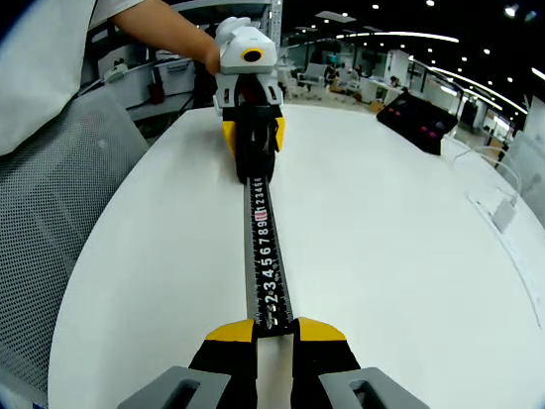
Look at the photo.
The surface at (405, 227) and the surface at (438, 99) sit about 567.6 centimeters from each other.
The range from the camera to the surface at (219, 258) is 16.5 centimeters.
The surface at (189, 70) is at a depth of 100.7 centimeters.
